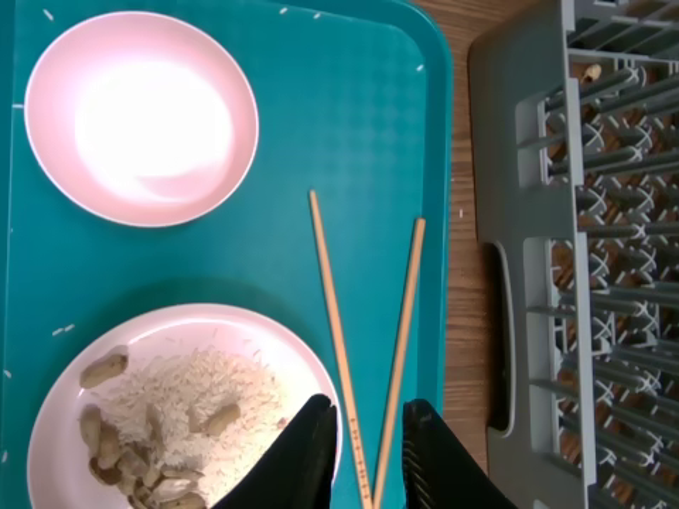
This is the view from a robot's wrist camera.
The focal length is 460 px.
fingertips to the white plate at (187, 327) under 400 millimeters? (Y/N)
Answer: Y
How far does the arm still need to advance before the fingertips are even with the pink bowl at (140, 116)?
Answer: 224 millimeters
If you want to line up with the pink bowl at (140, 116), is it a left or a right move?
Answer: left
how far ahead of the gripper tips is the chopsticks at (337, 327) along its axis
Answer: 207 millimeters
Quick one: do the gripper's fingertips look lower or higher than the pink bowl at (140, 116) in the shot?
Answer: lower
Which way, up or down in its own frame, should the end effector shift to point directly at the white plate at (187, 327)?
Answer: down
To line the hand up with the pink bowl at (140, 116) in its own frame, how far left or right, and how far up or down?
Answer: left by 144 millimeters, up by 24 millimeters
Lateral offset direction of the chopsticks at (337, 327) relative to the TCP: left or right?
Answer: left
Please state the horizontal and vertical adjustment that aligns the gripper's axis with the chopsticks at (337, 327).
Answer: left by 24 millimeters, down by 122 millimeters
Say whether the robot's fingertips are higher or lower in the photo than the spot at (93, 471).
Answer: higher
